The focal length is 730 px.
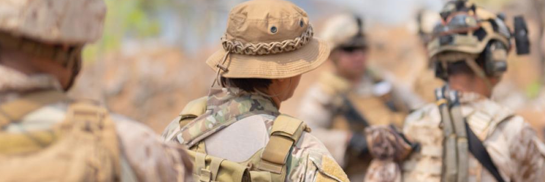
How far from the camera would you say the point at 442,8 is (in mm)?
4259

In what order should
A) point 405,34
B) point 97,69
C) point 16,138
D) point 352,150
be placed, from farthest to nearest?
point 405,34 > point 97,69 > point 352,150 > point 16,138

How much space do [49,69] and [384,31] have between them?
35.8 meters

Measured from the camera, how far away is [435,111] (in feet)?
13.4

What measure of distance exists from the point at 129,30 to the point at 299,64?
1764 centimetres

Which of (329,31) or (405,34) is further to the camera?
(405,34)

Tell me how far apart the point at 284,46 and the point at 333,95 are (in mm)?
3822

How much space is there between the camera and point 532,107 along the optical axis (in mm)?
18675

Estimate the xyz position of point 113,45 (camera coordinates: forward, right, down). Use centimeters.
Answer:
(1685, -360, -103)

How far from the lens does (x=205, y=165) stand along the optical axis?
2995mm

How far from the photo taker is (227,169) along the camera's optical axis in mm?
2945

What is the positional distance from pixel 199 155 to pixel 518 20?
229 cm

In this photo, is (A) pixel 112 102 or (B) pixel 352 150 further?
(A) pixel 112 102

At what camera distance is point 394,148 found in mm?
3950

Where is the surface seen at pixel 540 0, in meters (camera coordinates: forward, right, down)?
(16.31, 6.09, -2.05)

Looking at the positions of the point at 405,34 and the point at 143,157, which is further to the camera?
the point at 405,34

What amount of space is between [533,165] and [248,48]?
174 cm

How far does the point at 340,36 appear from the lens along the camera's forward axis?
6.91m

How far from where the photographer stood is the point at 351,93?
691 cm

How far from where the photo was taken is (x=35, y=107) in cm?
207

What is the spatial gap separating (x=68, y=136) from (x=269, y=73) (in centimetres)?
116

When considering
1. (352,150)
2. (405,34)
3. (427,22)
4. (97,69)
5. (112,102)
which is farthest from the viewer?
(405,34)

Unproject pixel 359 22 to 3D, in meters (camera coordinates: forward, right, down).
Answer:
(7.10, 0.85, -0.67)
